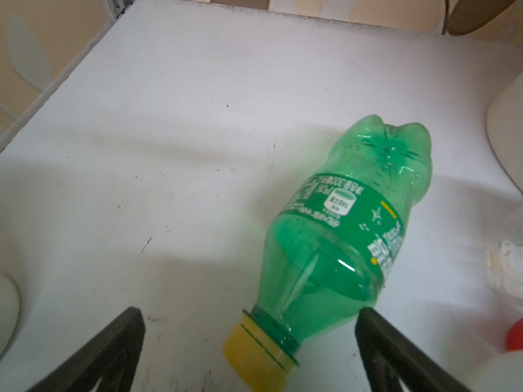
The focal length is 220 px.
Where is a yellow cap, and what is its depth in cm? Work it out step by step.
Pixel: (263, 365)
Opposite edges: (240, 376), (273, 341)
Size in pixels = sqrt((273 - 240)^2 + (376 - 341)^2) = 48 px
Actual size: about 1.9 cm
Depth = focal length * actual size / size in pixels = 220 * 1.9 / 48 = 8.7 cm
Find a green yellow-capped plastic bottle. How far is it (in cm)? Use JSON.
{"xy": [335, 234], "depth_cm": 9.8}
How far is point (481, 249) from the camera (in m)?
0.157
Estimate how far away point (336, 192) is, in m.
0.109
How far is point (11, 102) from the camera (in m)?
0.233
